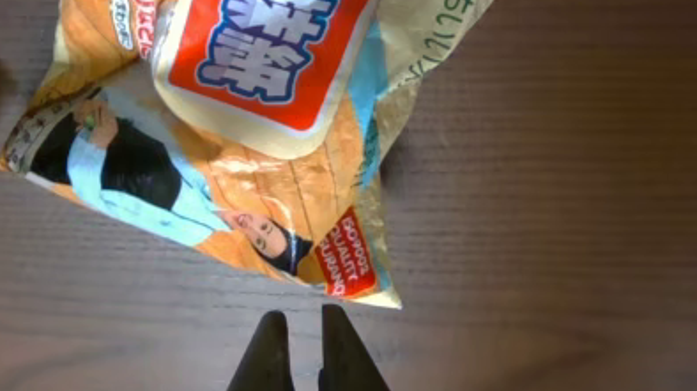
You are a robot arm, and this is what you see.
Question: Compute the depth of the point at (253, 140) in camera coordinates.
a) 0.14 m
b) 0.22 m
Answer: a

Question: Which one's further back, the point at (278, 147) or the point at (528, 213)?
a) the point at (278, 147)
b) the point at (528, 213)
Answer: b

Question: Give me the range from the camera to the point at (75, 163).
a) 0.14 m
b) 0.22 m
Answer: a

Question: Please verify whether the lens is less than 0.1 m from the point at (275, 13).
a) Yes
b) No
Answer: b

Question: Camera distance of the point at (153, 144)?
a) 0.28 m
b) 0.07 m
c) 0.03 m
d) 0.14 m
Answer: d

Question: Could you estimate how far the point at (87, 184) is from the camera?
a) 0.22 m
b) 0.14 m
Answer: b

